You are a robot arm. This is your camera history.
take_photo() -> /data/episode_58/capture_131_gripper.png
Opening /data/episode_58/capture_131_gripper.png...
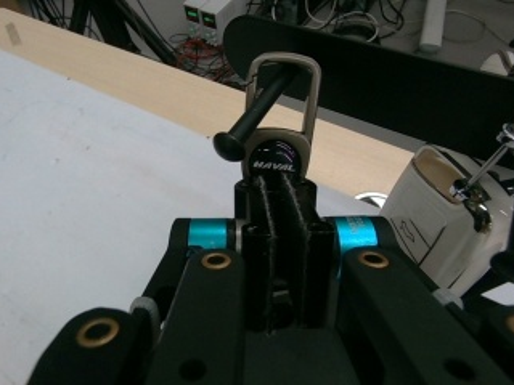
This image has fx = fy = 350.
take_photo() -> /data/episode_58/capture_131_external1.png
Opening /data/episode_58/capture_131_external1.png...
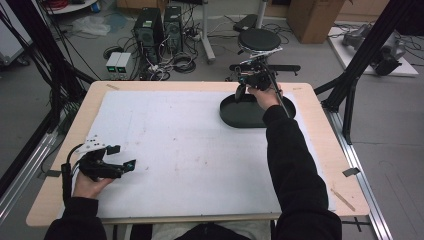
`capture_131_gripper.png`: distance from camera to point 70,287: 260 millimeters
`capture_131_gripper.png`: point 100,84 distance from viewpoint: 410 millimeters
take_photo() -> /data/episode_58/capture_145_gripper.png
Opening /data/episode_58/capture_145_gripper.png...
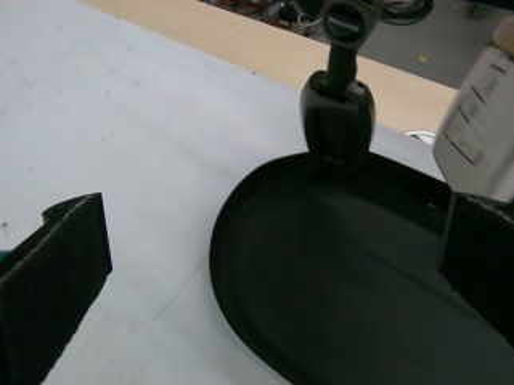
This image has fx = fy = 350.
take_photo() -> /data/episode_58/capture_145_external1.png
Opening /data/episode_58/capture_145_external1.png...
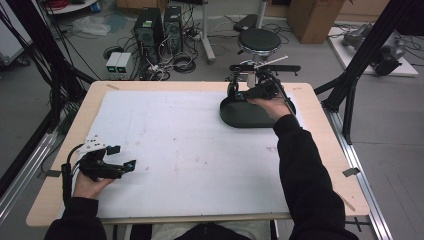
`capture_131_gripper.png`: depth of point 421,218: 114 millimeters
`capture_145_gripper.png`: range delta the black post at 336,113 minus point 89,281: 127 millimeters
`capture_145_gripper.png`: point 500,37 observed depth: 111 millimeters
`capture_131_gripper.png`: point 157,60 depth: 1364 millimeters
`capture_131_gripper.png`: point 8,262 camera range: 272 millimeters
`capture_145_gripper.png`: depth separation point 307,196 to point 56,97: 81 millimeters
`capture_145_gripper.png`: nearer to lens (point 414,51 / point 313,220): point 313,220
